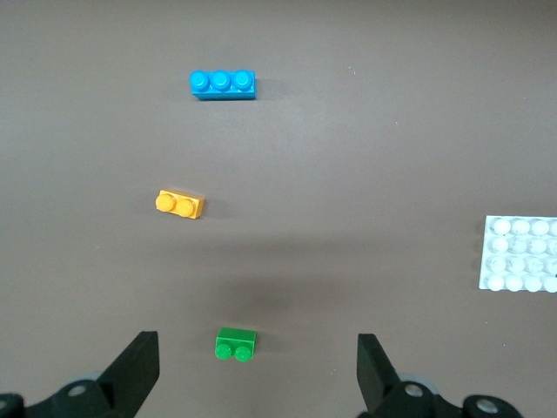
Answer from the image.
Query: Would moving the gripper left in the camera's view bring it closer to the green brick at [236, 344]?
Result: Yes.
Query: If y grows downward from the top of the photo, does the yellow block at [180, 205] have a bigger y than the green brick at [236, 344]?
Result: No.
Query: Scanning sideways across the image, starting from which edge, left or right, would the yellow block at [180, 205] turn up later?
Result: Right.
Query: Scanning the photo bottom row first and moving up, which gets encountered later, the blue three-stud brick at [224, 84] or the yellow block at [180, 205]?
Result: The blue three-stud brick.
